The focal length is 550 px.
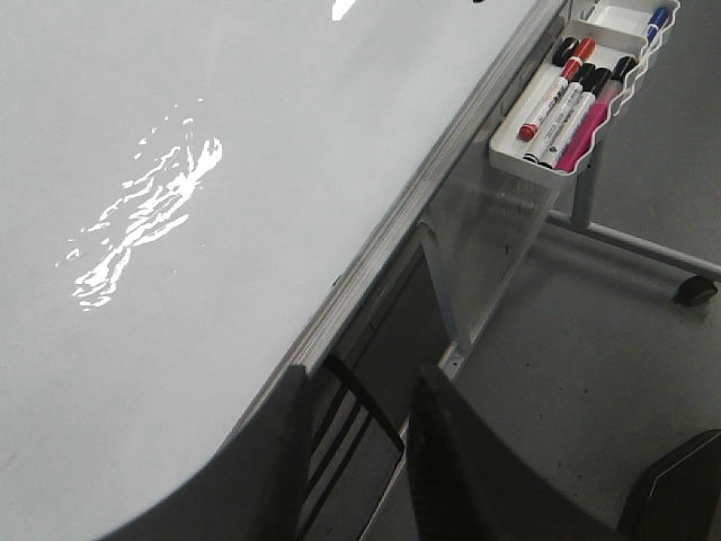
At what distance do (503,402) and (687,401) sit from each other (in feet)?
1.067

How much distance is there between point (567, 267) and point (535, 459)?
410mm

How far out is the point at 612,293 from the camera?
1.158 meters

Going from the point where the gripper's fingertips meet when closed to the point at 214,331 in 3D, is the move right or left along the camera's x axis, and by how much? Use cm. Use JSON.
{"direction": "left", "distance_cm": 7.6}

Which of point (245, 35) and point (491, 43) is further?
point (491, 43)

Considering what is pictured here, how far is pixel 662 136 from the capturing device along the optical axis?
131.6cm

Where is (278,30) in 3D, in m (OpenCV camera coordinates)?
(-0.046, -0.120, 0.310)

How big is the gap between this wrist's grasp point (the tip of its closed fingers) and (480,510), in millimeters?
52

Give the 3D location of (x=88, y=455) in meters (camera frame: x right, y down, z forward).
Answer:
(-0.125, 0.095, 0.257)

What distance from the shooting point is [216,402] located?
28.9 cm

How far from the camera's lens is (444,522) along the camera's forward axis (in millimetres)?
82

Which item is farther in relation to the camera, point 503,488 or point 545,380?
point 545,380

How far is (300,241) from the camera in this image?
31.5 centimetres

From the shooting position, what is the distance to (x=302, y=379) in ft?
0.339

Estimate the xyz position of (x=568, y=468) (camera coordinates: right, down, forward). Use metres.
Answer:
(0.373, 0.397, 1.010)

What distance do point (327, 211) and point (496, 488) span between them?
260 millimetres

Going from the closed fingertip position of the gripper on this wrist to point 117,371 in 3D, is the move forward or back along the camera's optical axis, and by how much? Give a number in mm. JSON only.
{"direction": "forward", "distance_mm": 148}

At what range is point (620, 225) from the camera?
4.020ft

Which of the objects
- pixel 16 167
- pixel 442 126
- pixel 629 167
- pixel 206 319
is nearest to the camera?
pixel 16 167

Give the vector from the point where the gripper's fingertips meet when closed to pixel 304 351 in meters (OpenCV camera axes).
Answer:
(-0.032, 0.026, 0.199)

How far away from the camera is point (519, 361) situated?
3.715 feet

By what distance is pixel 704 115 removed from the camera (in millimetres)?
1320

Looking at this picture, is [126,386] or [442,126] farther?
[442,126]

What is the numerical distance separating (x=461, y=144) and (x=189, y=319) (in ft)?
0.670

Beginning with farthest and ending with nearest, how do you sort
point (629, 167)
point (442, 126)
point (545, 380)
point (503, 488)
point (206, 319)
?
point (629, 167) > point (545, 380) > point (442, 126) > point (206, 319) > point (503, 488)

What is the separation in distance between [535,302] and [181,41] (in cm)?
104.0

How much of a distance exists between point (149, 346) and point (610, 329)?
1.048 metres
